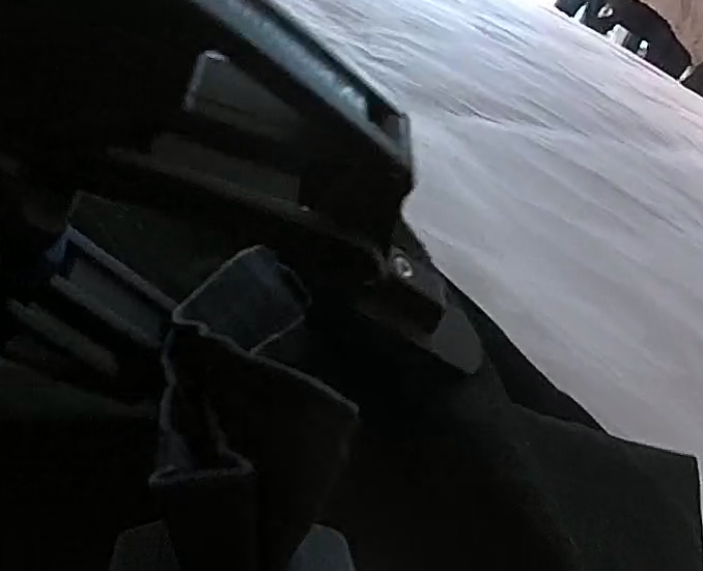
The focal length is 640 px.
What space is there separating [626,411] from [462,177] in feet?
0.690

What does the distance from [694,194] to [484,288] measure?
0.479 m

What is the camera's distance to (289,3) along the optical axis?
24.24 inches

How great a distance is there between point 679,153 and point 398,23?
1.407 feet

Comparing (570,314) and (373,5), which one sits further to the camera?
(373,5)

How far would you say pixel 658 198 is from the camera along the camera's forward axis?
24.89 inches

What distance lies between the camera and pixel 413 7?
751mm

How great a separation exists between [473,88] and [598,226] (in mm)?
199

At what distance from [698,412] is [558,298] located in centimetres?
13.4

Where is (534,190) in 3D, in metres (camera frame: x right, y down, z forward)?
(0.153, -0.078, 0.513)

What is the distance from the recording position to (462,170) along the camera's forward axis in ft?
1.591

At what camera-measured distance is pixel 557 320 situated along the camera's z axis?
15.64 inches

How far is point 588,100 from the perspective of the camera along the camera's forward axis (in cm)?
76.5

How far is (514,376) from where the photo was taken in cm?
32.4

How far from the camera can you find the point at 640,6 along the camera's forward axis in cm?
180.9

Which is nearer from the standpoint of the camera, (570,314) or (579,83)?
(570,314)

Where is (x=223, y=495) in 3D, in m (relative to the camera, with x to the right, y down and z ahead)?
(-0.016, 0.027, 0.078)

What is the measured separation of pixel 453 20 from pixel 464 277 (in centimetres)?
52.7

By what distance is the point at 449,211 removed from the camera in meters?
0.433

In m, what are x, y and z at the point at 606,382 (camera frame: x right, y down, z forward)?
(0.160, 0.058, 0.374)

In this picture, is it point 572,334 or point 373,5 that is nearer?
point 572,334
